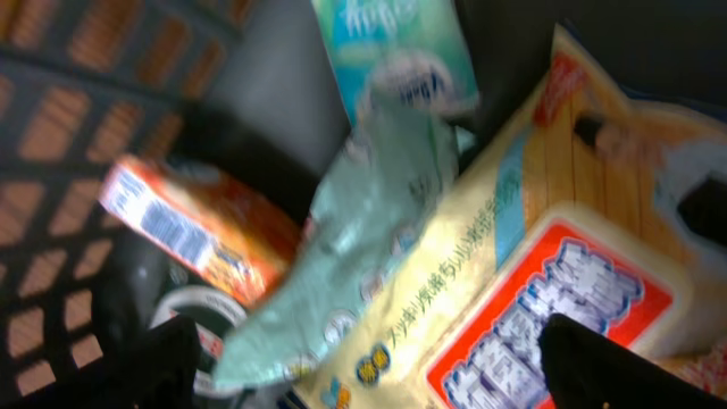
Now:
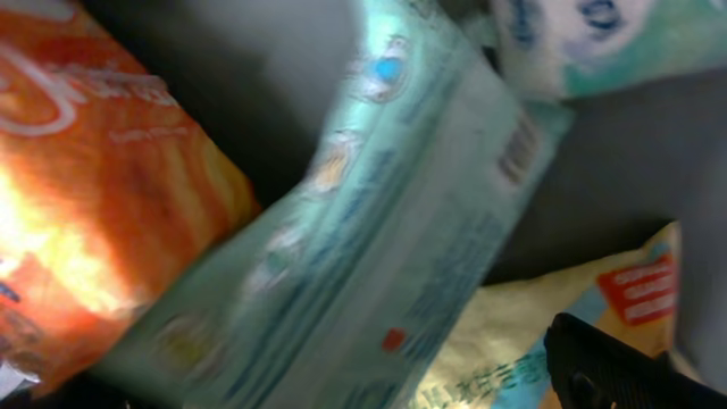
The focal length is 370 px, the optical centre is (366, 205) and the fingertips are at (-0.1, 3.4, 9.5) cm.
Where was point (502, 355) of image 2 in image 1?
[483, 196]
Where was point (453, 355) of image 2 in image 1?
[455, 218]
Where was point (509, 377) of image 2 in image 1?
[496, 204]
